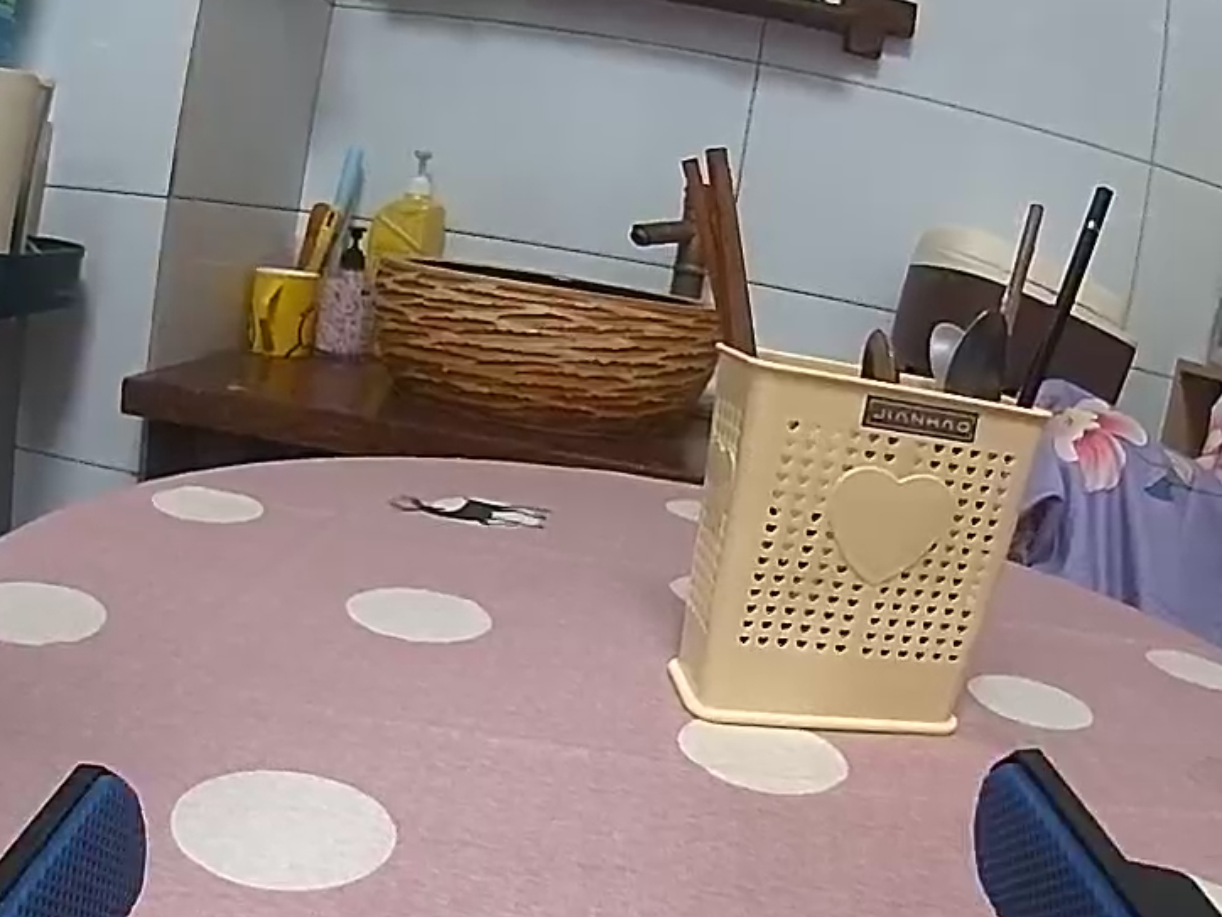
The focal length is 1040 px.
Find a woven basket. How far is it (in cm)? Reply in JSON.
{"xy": [505, 340], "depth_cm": 97.3}
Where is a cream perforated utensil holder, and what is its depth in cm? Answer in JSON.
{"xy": [861, 507], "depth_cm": 41.7}
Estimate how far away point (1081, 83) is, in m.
1.269
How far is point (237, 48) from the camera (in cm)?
107.7
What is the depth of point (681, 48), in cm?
131.4
